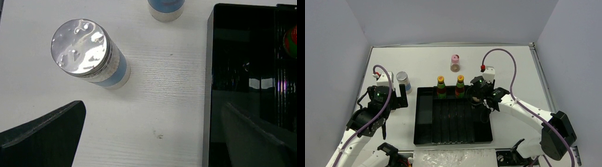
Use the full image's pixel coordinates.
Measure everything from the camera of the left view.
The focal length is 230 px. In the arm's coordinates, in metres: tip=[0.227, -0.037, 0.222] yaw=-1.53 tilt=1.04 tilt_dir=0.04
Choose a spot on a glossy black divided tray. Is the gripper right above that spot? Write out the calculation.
Glossy black divided tray: pixel (258, 87)
Going straight down, the gripper lands at: (159, 111)
Error right in the picture: about 0.156 m
Error up in the picture: about 0.037 m
Picture right, in the arm's axes = (cos(yaw), sin(yaw)) = (cos(-1.53), sin(-1.53)) = (0.041, -0.999)
Picture up, in the arm's axes = (-sin(yaw), cos(yaw)) = (0.999, 0.041)
Move = error right * picture right + error up * picture up = 0.156 * (0.041, -0.999) + 0.037 * (0.999, 0.041) = (0.043, -0.154) m
Goal = tip + move = (0.227, -0.037) + (0.043, -0.154) = (0.270, -0.191) m
Distance to move = sqrt(0.043^2 + (-0.154)^2) = 0.160 m
Lined up (within 0.02 m)? 0.160 >= 0.02, so no
